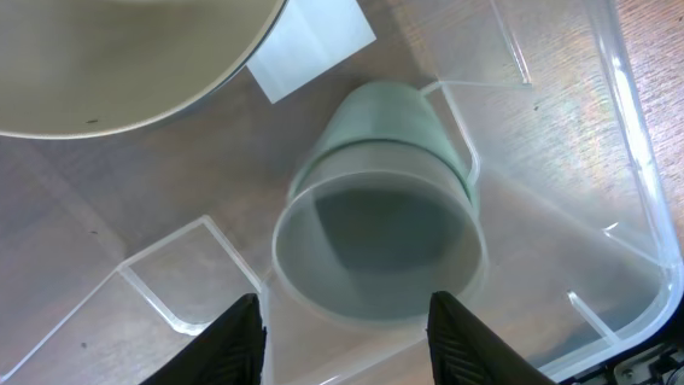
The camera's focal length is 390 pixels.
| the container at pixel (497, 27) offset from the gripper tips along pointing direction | 18.1 centimeters. |
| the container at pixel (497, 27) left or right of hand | Right. |
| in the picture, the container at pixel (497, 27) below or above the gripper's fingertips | Above. |
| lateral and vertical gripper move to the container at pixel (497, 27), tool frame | 9.0 centimeters right, 4.8 centimeters up. |
